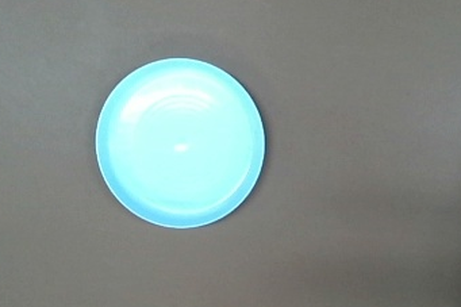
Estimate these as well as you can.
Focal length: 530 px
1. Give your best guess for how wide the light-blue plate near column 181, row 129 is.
about 7.3 inches
